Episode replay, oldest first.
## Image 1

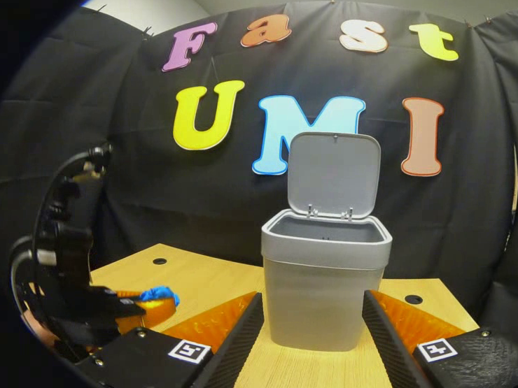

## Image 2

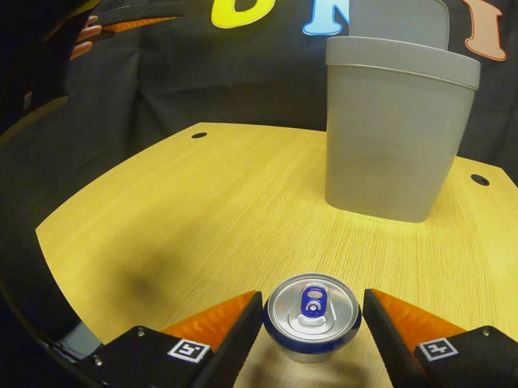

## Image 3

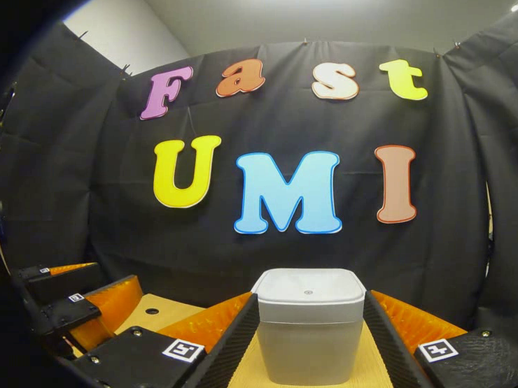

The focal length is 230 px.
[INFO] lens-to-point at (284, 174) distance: 72.0 centimetres
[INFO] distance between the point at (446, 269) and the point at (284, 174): 71.2 centimetres
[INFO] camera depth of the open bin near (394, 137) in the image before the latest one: 22.8 centimetres
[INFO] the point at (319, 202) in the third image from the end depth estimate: 47.0 centimetres
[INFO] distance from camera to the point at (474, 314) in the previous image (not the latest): 12.8 centimetres
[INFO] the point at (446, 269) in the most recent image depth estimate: 53.9 centimetres
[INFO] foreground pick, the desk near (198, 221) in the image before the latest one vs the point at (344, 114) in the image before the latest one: the point at (344, 114) in the image before the latest one
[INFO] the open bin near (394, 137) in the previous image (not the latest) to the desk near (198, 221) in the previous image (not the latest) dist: 32.1 centimetres
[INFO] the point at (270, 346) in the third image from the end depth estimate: 35.2 centimetres
